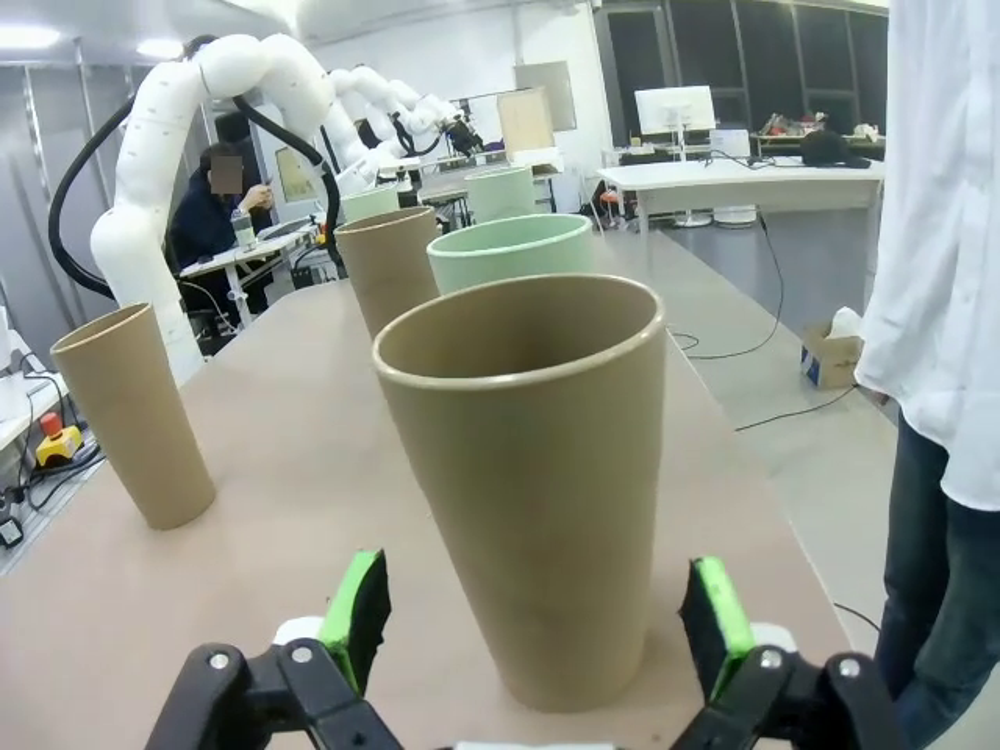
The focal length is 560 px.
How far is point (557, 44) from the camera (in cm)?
504.0
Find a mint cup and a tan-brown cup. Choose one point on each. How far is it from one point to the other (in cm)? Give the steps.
Mint cup: pixel (547, 242), depth ≈ 24.9 cm
Tan-brown cup: pixel (522, 383), depth ≈ 12.5 cm
Difference in the image plane ≈ 6.9 cm
Depth difference = 24.9 − 12.5 = 12.4 cm
Straight-line distance = √(difference in the image plane² + depth difference²) = √(6.9² + 12.4²) = 14.2 cm
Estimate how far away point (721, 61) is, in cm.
519.7
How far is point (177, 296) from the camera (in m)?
0.84
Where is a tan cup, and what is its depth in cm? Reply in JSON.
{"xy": [383, 249], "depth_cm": 42.0}
